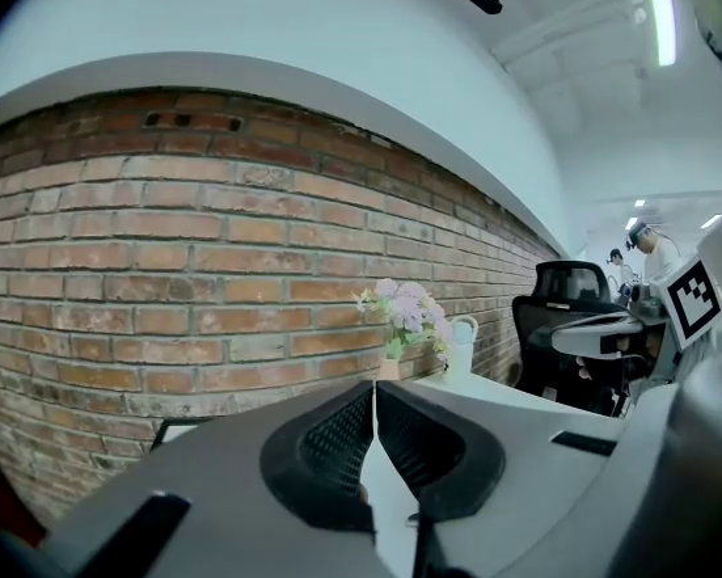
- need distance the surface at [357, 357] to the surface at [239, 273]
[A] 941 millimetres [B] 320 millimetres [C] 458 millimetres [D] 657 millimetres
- [B]
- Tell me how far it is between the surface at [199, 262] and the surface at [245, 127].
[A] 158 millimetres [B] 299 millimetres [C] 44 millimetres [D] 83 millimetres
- [B]
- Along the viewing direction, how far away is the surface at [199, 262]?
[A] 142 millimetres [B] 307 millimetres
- [B]
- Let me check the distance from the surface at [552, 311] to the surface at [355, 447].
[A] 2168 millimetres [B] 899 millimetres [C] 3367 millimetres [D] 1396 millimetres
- [B]
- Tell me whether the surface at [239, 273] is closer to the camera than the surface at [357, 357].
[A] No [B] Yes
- [B]
